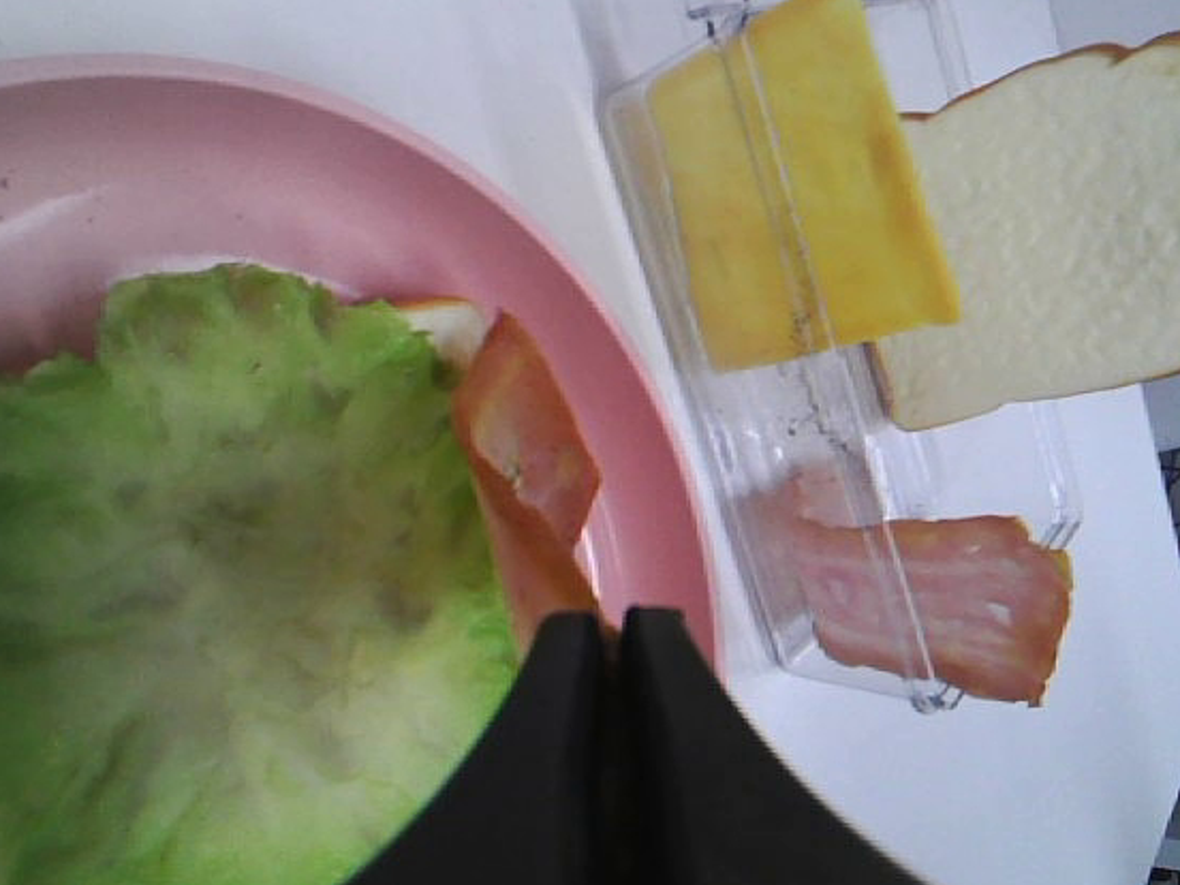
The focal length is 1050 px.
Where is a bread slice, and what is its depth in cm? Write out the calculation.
Position in the image: (1106, 187)
Opposite edges: (1044, 62), (1115, 386)
Size in the image = sqrt((1115 - 1044)^2 + (386 - 62)^2) = 332 px
Physical size: about 10.0 cm
Depth = focal length * physical size / size in the image = 1050 * 10.0 / 332 = 31.6 cm
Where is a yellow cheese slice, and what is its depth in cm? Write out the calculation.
Position in the image: (811, 246)
Opposite edges: (738, 32), (839, 343)
Size in the image = sqrt((839 - 738)^2 + (343 - 32)^2) = 327 px
Physical size: about 7.7 cm
Depth = focal length * physical size / size in the image = 1050 * 7.7 / 327 = 24.7 cm
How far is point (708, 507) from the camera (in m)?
0.305
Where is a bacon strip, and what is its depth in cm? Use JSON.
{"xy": [992, 593], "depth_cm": 25.2}
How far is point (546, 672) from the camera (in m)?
0.100
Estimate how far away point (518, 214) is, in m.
0.210
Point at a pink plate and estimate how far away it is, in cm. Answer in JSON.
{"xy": [75, 172], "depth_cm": 16.7}
